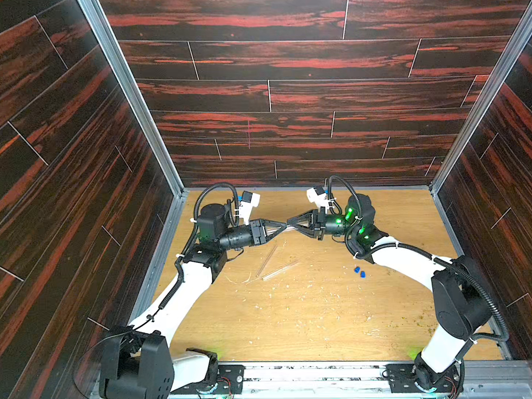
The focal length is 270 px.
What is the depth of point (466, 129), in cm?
99.1
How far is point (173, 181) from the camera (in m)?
1.19
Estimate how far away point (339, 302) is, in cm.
89.3
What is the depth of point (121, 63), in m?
0.82
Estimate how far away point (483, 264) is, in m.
0.94
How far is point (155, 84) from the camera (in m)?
0.89
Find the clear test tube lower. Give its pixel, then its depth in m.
(294, 264), 0.978 m
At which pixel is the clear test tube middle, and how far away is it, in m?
(273, 250), 1.010 m
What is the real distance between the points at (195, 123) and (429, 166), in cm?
97.7
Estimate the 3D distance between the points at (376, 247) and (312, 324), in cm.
37.5
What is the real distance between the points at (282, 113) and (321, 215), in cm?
44.8
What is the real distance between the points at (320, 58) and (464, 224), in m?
0.81
